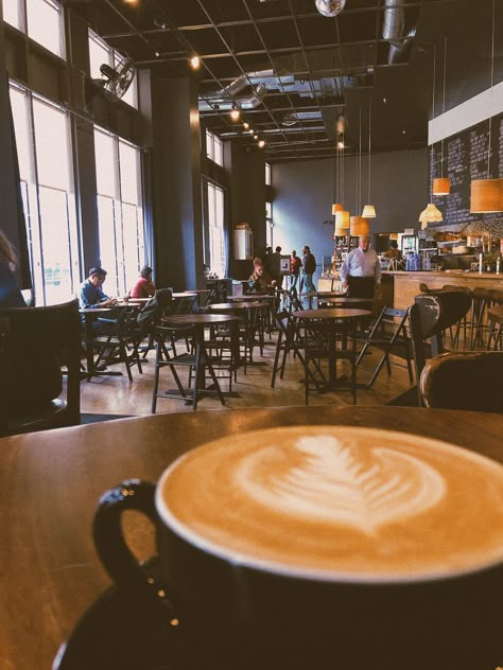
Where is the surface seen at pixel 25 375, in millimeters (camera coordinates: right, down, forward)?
(-800, 145, 1938)

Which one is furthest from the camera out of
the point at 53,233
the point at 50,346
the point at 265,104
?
the point at 265,104

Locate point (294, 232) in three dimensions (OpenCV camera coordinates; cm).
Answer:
(142, -338, 1805)

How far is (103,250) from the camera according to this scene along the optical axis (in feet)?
29.9

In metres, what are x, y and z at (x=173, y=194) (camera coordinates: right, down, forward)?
(-1.53, -2.76, 10.73)

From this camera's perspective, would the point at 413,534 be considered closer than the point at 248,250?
Yes

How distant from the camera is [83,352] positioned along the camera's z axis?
7523 mm

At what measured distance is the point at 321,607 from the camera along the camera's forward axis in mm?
241

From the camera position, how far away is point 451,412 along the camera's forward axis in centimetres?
81

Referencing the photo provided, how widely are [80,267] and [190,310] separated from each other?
1.82m

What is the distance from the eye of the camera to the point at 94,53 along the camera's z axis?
866 centimetres

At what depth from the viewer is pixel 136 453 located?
0.66 m

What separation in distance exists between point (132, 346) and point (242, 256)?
7673mm

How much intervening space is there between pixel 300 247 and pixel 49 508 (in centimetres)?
1788

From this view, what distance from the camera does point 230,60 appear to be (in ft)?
33.8

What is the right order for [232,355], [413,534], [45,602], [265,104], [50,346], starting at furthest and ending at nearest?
[265,104] > [232,355] > [50,346] > [45,602] > [413,534]

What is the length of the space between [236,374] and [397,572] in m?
5.25

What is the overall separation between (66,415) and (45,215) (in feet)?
20.8

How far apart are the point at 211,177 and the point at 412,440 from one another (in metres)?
14.6

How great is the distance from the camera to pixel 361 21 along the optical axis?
28.4 ft

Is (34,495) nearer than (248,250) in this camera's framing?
Yes

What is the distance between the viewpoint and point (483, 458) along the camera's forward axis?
38 cm

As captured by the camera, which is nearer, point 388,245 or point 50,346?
point 50,346
